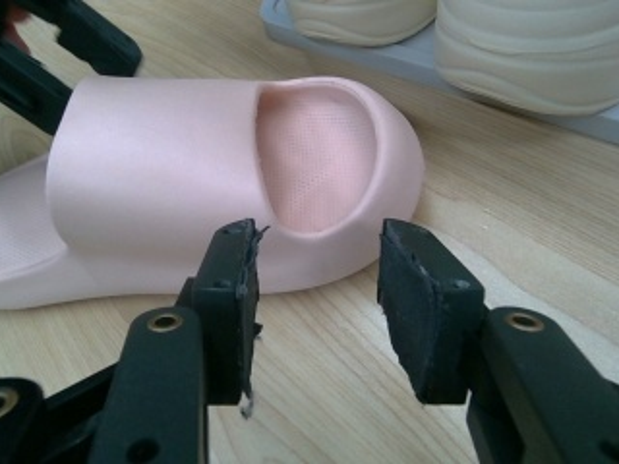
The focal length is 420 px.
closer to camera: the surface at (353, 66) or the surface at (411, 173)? The surface at (411, 173).
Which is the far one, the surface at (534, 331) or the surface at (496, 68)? The surface at (496, 68).
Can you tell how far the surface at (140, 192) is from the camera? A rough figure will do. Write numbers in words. Six inches.
